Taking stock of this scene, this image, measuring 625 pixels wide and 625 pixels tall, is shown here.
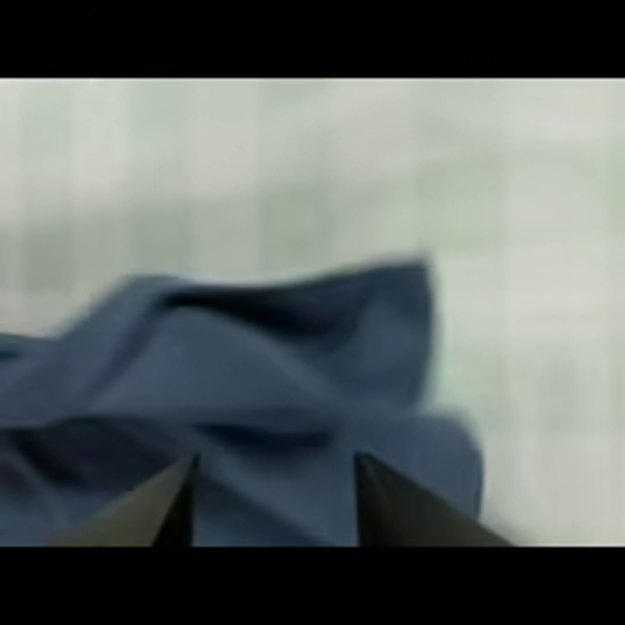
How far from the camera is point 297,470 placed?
0.311 metres

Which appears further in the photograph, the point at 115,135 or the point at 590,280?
the point at 115,135

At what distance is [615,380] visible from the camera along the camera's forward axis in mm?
269

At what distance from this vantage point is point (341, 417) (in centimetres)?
30.8

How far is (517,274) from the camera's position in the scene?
285 mm

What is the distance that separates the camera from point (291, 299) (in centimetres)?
32.4

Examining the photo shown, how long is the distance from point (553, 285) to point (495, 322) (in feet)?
0.094

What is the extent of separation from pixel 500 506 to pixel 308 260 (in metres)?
0.148

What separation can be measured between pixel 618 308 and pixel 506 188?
70 millimetres

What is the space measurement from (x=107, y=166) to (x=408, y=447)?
0.235m

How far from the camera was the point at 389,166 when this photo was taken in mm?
308

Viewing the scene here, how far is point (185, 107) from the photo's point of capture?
14.00 inches

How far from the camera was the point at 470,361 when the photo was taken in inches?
11.57

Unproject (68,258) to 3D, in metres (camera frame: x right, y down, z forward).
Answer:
(-0.123, -0.054, 0.389)

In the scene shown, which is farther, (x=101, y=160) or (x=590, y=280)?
(x=101, y=160)

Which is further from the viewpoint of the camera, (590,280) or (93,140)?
(93,140)

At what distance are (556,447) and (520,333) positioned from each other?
0.052m

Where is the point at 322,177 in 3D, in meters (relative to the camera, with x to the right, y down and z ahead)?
(0.026, -0.086, 0.322)

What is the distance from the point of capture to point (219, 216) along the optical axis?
346 mm

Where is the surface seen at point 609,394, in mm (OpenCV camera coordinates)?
(142, 20, 270)

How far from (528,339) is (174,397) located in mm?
170
